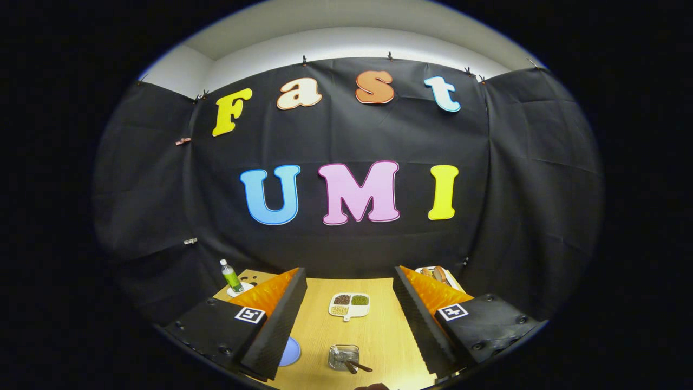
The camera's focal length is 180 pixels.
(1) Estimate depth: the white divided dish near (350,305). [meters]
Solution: 0.566 m.
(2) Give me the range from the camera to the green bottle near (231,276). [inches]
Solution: 22.9 in.
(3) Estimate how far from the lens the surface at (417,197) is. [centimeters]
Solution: 74.6 cm.
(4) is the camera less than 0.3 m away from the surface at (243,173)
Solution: No.
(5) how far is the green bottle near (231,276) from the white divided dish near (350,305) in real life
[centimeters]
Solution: 52.2 cm.
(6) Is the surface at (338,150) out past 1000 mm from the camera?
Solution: No.
